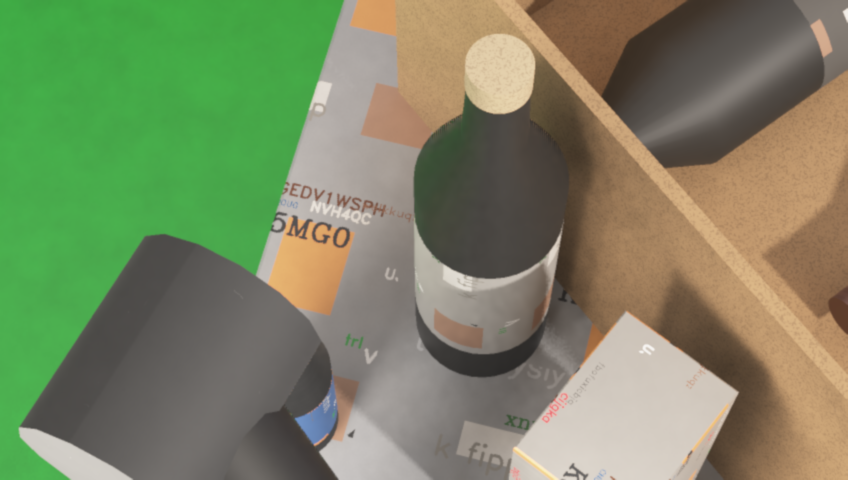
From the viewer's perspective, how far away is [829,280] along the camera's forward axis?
41.32 inches

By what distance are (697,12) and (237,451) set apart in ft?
1.70

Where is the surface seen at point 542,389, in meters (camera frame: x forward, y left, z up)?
(1.026, -0.068, -0.086)

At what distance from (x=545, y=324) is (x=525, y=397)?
4.4cm

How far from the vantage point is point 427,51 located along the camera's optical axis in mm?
1009

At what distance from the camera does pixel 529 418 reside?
101.9 cm

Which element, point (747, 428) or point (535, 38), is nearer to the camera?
point (535, 38)

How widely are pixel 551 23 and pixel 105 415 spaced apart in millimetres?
597

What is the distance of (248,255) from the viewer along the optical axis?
6.615ft

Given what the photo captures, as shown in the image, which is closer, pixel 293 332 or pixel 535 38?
pixel 293 332

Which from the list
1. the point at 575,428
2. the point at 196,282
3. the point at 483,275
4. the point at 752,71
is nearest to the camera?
the point at 196,282

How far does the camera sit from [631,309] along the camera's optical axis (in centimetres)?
96.9

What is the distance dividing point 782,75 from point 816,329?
14.8cm

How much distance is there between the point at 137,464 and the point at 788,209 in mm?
585

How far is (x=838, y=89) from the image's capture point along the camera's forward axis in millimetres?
1100

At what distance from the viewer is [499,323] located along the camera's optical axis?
3.118 ft

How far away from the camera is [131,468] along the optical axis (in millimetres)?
579

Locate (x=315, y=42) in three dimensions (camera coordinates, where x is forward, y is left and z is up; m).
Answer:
(2.125, 0.129, 0.234)

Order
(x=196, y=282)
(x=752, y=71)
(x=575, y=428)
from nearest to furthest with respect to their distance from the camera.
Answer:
(x=196, y=282), (x=575, y=428), (x=752, y=71)

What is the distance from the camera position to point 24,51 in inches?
83.50

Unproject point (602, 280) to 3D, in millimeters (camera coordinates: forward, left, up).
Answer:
(982, -98, -22)

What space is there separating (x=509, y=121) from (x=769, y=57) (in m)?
0.28

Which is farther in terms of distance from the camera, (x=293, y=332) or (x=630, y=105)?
(x=630, y=105)
